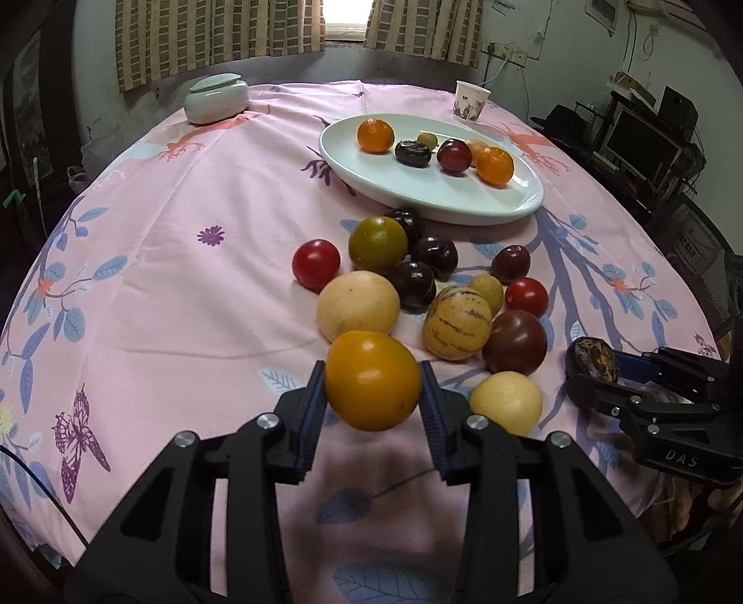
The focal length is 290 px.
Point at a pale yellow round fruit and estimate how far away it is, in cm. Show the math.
Position in the image: (362, 300)
Edges: (316, 310), (398, 298)
Size in the image = sqrt((398 - 316)^2 + (310 - 298)^2) = 83 px
True size: about 4.4 cm
Distance from the camera = focal length * true size / size in the image = 290 * 4.4 / 83 = 15.4 cm
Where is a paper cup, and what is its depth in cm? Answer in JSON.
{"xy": [470, 97], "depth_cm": 43.0}
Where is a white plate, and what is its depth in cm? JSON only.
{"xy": [447, 193], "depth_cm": 26.9}
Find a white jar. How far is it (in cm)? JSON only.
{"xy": [218, 97], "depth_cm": 37.6}
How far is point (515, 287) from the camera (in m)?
0.173
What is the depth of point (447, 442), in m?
0.072
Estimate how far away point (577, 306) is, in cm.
19.7
